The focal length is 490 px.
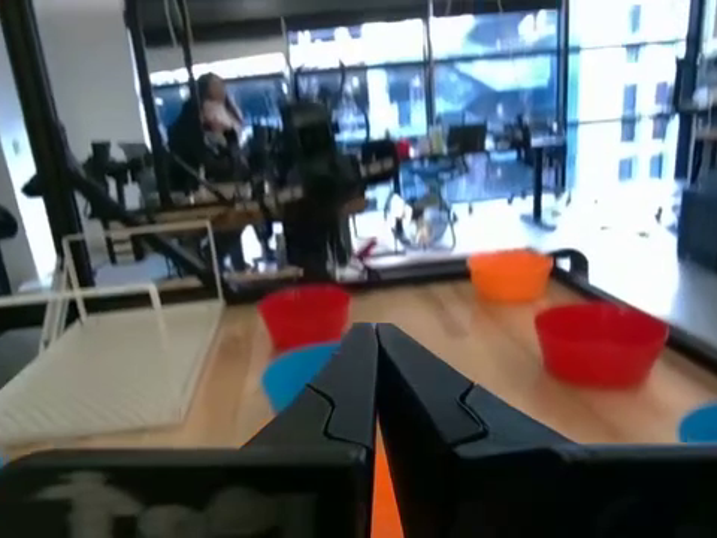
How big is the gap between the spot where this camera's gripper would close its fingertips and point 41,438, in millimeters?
467

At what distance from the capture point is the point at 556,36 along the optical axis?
4.71 meters

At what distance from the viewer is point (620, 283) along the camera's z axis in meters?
3.19

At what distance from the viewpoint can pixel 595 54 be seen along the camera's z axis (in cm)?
476.0

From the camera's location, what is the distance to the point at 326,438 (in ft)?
0.20

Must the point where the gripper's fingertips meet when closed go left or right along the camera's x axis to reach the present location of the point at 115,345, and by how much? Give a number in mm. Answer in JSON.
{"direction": "left", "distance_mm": 329}

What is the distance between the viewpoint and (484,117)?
4844 mm

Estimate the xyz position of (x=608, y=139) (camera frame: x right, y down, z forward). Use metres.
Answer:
(2.495, -1.291, 4.929)

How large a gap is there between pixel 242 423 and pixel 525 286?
1.407 ft

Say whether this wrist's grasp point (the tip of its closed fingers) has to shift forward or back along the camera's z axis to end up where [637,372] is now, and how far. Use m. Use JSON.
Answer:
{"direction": "forward", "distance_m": 0.341}

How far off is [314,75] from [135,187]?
10.098ft

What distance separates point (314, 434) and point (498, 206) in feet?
17.46

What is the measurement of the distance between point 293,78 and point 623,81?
3.21 metres

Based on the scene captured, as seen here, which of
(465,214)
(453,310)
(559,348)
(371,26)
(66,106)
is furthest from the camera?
(465,214)

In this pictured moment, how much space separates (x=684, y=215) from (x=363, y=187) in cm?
366.5

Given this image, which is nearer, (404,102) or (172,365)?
(172,365)

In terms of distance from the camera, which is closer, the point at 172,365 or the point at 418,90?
the point at 172,365

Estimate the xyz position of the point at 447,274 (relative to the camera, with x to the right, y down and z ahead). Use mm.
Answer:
(143, 8, 797)

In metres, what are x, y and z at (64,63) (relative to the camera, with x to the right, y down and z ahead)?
(-2.281, -1.597, 3.648)

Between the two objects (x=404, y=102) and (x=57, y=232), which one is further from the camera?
(x=404, y=102)

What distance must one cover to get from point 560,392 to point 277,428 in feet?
1.49

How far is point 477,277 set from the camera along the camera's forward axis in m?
0.71

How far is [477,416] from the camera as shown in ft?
0.22

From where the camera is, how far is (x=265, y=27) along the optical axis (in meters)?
4.58

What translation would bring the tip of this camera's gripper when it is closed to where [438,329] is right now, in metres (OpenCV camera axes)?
(0.094, 0.058, 0.510)

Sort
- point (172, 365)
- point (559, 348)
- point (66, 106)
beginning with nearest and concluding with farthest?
point (559, 348), point (172, 365), point (66, 106)

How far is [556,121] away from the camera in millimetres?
4876
